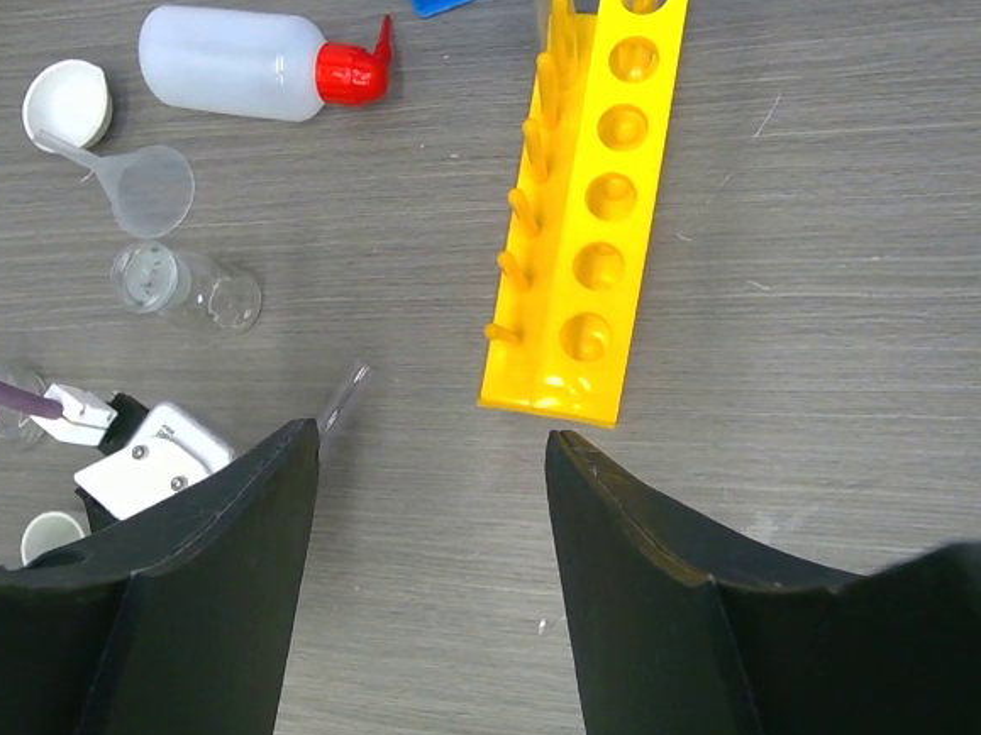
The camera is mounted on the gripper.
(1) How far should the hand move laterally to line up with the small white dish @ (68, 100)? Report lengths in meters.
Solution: That's 0.253 m left.
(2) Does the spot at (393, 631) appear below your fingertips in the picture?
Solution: Yes.
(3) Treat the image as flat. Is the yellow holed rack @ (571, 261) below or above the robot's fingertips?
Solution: In the image, the yellow holed rack @ (571, 261) is above the robot's fingertips.
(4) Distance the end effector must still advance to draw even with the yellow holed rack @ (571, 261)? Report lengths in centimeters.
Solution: Around 14.0 cm to go.
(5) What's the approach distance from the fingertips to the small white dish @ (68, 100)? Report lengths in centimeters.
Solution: I'd say 34.1 cm.
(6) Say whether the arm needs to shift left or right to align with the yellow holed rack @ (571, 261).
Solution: right
